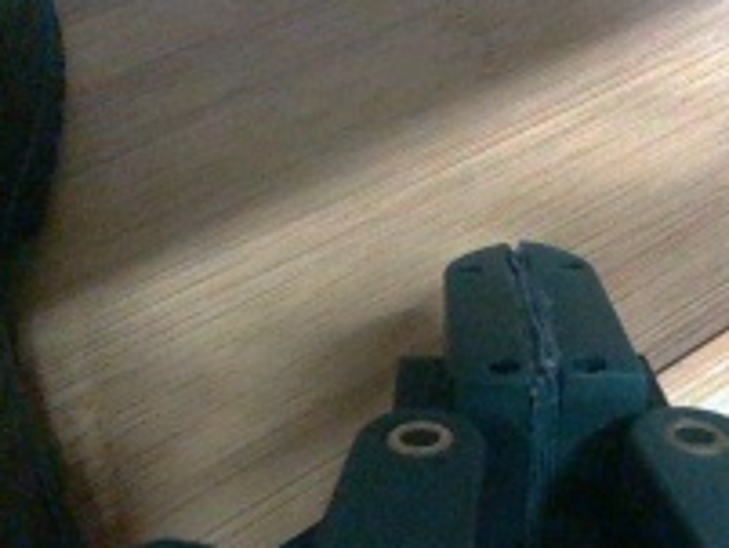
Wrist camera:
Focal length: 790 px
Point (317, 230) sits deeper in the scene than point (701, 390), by 1.0 in.
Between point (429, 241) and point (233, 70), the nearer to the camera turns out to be point (429, 241).
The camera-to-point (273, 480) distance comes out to 4.3 in.
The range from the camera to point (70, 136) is 5.8 in.
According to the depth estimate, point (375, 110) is 5.7 in from the camera.
